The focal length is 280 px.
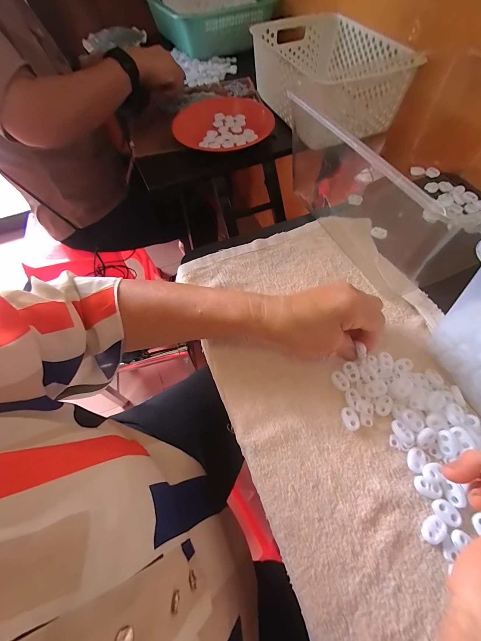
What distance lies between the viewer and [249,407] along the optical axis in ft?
0.977

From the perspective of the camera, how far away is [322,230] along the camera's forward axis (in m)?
0.426

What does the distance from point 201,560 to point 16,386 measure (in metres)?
0.212

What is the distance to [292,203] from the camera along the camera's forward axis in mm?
716

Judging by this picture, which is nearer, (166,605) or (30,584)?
(30,584)

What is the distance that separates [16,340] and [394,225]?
496 millimetres

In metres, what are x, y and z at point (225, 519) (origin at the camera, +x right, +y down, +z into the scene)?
(-0.018, 0.239, 0.341)

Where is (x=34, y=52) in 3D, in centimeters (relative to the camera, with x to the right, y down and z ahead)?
(-38.6, -50.2, 53.3)

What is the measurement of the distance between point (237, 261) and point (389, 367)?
0.764ft

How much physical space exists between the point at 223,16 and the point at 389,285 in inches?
34.28

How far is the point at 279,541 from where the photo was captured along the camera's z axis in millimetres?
242

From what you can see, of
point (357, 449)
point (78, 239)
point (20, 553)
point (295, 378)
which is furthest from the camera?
point (78, 239)

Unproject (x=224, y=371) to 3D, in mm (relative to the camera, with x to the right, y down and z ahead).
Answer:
(-19, 58, 322)

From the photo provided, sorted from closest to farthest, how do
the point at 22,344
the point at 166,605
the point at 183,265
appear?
1. the point at 166,605
2. the point at 22,344
3. the point at 183,265

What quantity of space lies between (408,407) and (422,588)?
0.138m

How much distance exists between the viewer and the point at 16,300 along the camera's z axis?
0.832 ft

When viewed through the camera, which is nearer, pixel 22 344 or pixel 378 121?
pixel 22 344

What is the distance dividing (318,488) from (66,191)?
774 mm

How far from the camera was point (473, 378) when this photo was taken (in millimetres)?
271

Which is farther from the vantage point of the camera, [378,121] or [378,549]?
[378,121]

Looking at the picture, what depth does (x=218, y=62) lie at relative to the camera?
0.785 meters

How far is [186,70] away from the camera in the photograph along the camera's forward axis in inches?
30.08

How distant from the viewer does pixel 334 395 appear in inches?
11.81
